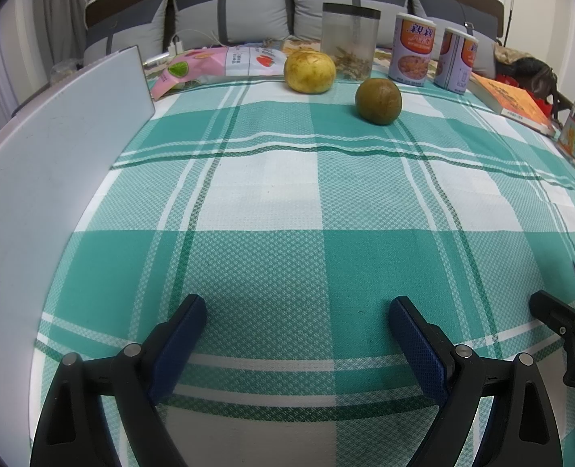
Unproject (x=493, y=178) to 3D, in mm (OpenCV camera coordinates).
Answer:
(197, -52, 174)

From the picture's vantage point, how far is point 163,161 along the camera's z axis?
0.640ft

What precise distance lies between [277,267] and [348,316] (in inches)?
1.76

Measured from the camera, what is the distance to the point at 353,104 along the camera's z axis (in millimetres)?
249

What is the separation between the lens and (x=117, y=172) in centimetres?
19.3

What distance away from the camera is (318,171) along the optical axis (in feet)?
0.575

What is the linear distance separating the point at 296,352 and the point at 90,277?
14.1 cm

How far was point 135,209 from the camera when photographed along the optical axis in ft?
0.528

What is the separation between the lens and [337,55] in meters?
0.293

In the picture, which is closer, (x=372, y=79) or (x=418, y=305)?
(x=418, y=305)

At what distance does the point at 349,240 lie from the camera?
13.8 centimetres

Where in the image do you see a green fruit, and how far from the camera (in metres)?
[377, 101], 0.199 metres

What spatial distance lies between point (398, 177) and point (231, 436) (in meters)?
0.193

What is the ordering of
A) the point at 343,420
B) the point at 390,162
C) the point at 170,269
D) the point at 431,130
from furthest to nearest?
the point at 431,130
the point at 390,162
the point at 170,269
the point at 343,420

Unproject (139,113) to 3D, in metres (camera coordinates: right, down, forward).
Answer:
(-0.179, -0.142, 0.235)

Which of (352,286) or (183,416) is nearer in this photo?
(183,416)

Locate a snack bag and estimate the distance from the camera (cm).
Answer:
(214, 67), 28.6 cm

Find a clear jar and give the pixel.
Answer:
(350, 40)

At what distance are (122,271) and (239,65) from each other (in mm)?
305

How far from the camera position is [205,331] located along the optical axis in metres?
0.110

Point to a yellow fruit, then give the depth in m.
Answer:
(309, 72), 0.239 m
